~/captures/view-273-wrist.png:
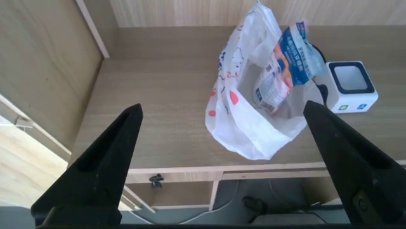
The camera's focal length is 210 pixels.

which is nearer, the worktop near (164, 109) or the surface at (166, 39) The worktop near (164, 109), by the look of it.
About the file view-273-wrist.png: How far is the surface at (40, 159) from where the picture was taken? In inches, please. The camera is 17.2 inches from the surface at (40, 159).
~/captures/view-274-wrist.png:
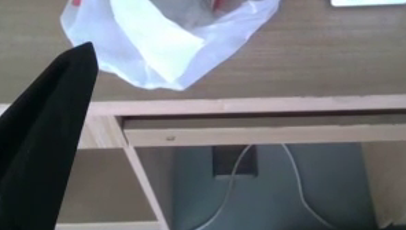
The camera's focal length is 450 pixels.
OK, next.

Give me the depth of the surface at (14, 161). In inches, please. Somewhere near 3.6 inches.
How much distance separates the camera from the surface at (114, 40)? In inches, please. Its depth is about 16.9 inches.
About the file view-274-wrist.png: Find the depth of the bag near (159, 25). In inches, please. About 15.1 inches.
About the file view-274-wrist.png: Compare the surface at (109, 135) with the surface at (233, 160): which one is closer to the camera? The surface at (109, 135) is in front.
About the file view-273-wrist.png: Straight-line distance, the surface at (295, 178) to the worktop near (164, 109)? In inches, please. I get 34.3 inches.
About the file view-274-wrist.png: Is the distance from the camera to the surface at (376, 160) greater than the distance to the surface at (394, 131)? yes
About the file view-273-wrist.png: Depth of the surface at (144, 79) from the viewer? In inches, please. I'd estimate 20.3 inches.
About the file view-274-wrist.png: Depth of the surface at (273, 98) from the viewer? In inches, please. That's 17.2 inches.
